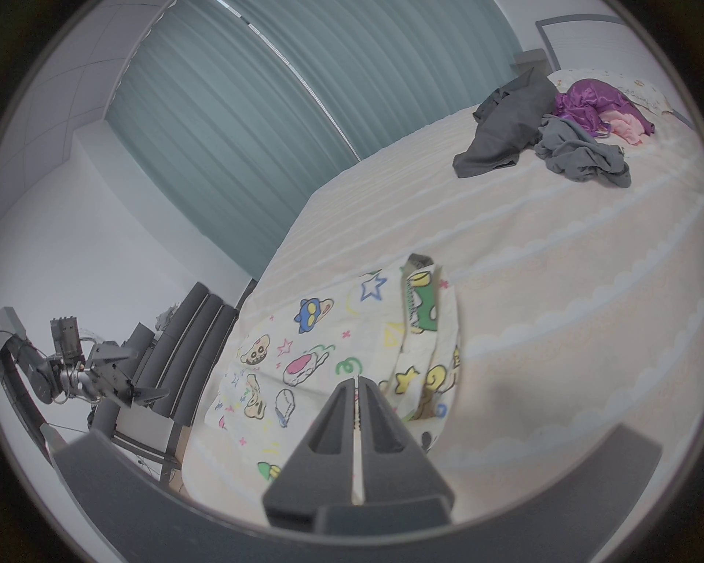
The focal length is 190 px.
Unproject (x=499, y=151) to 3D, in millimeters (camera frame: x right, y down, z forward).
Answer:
(262, -231, 240)

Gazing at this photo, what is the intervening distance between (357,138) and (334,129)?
0.17m

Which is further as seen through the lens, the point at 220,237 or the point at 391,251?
the point at 220,237

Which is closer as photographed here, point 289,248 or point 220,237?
point 289,248

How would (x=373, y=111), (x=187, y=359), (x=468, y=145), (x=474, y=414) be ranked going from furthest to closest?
(x=187, y=359)
(x=373, y=111)
(x=468, y=145)
(x=474, y=414)

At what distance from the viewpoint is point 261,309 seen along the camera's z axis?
1.382 ft

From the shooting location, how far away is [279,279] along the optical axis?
1.556ft

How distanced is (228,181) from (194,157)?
1.327 ft

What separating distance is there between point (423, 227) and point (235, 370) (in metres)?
0.32

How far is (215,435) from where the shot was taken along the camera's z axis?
198 mm

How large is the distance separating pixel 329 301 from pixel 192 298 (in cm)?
192.7

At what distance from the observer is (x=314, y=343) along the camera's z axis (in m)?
0.16

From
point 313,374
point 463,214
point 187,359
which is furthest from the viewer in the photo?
point 187,359

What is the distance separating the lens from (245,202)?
5.033 feet

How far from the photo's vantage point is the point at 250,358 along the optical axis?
8.18 inches

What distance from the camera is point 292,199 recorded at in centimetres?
153.2

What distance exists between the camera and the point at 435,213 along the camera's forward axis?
26.8cm

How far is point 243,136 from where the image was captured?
3.656 feet

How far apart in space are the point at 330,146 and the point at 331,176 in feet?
0.75

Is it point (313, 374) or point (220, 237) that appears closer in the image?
point (313, 374)

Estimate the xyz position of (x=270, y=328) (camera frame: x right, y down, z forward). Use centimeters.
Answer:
(-10.6, 6.1, 23.2)

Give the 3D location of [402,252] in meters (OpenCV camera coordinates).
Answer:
(0.070, -0.040, 0.255)

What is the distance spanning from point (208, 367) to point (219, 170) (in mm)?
1694
